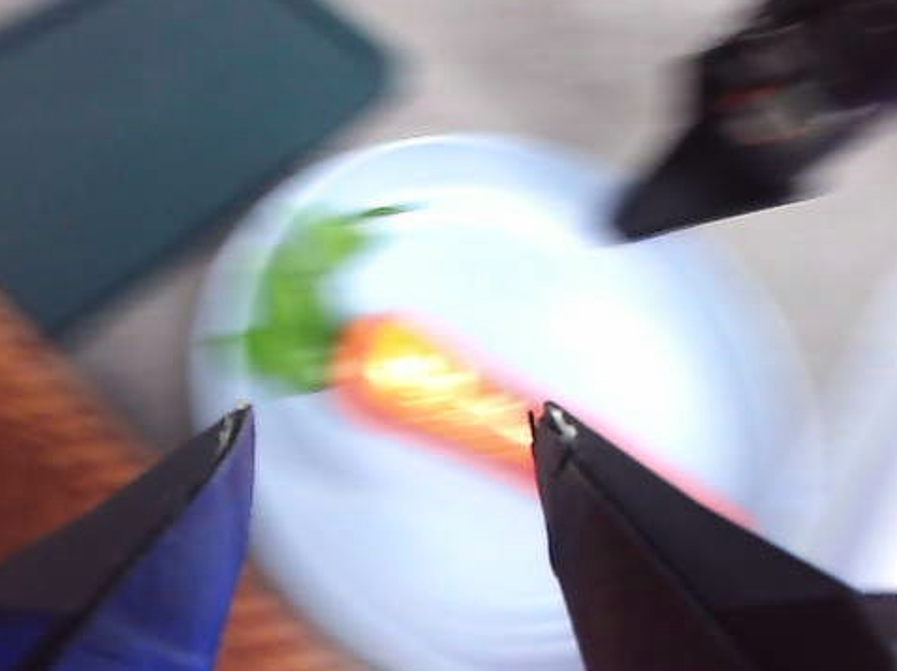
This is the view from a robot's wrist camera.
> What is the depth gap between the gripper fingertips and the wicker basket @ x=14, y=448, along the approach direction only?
About 15 cm.
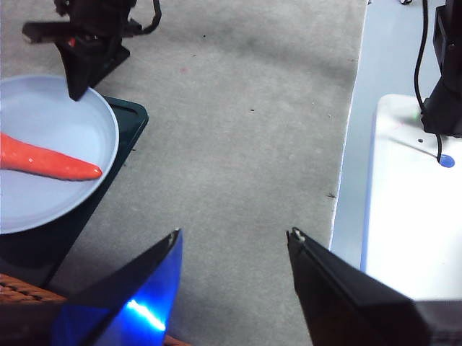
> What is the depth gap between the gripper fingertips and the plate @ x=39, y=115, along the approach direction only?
About 31 cm.
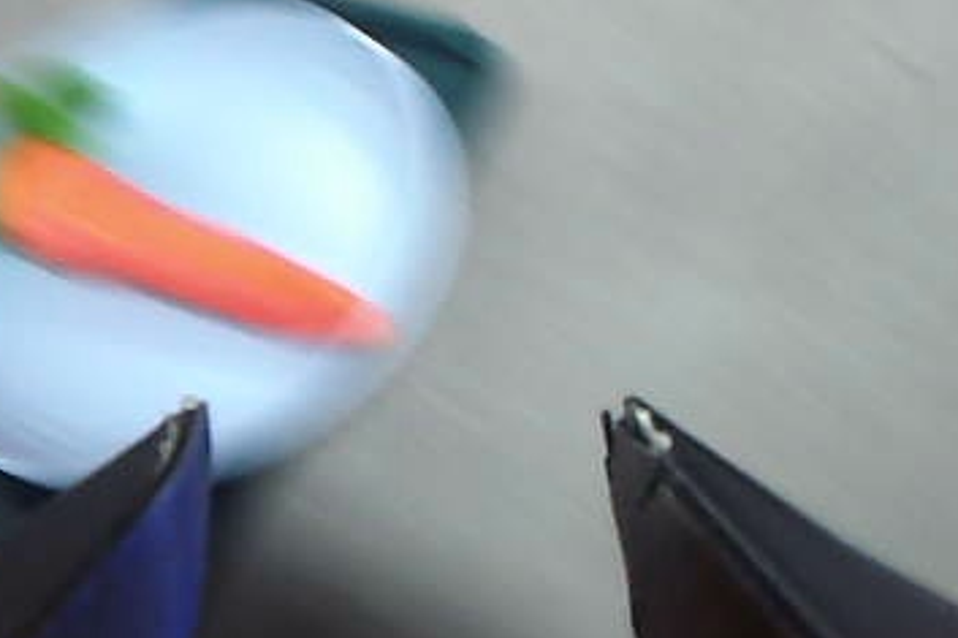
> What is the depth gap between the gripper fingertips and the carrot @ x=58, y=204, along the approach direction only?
About 29 cm.
